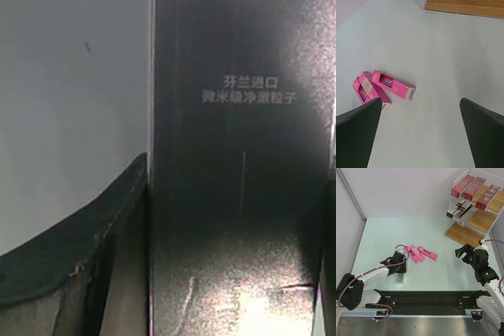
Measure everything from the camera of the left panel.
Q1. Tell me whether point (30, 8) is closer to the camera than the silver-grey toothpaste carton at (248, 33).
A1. no

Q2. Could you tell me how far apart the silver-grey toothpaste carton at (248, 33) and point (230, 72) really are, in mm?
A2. Roughly 8 mm.

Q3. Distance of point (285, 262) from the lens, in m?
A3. Around 0.125 m.

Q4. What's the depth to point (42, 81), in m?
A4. 0.155 m from the camera.

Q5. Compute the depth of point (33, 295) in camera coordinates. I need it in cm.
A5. Around 6.8 cm.

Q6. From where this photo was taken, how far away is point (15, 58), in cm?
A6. That's 15.2 cm.

